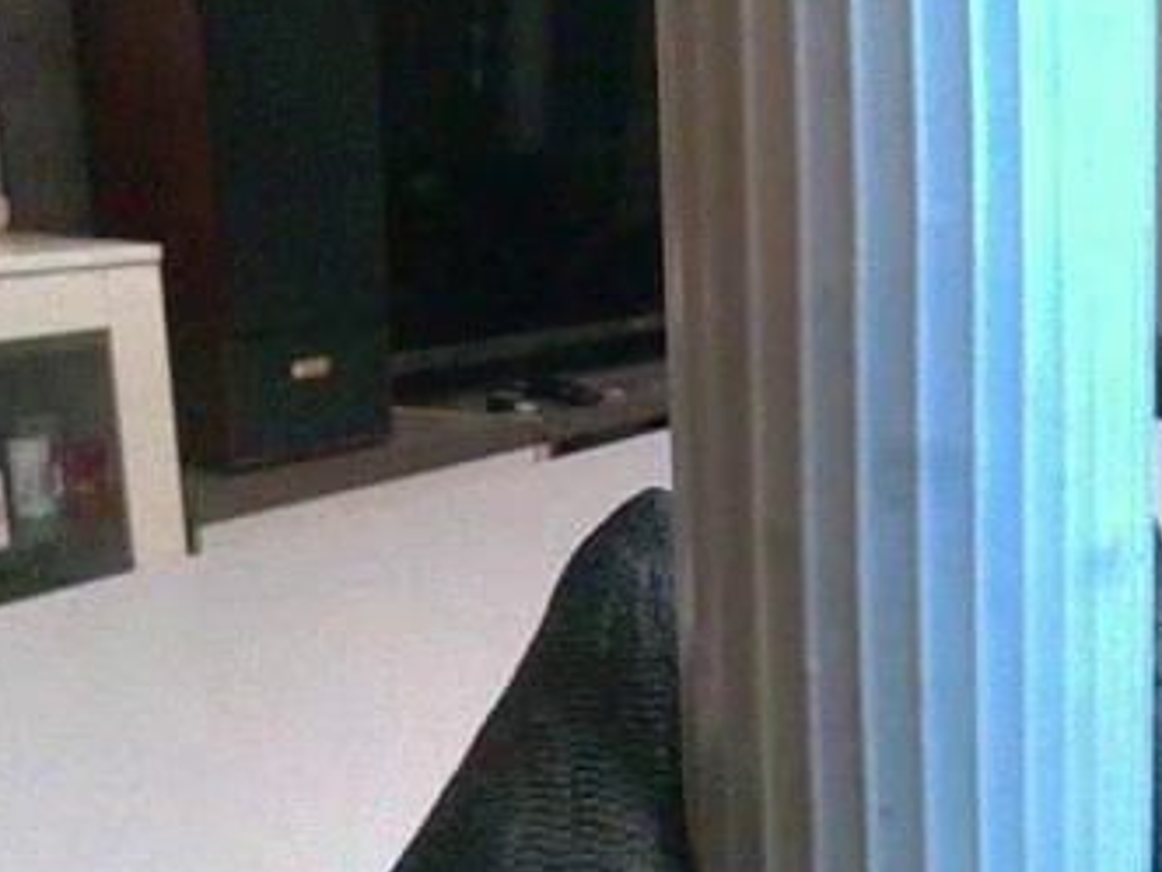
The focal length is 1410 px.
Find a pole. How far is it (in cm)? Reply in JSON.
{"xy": [901, 323], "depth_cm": 5.8}
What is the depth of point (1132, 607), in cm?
6.3
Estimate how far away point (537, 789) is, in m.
0.066
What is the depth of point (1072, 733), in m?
0.060
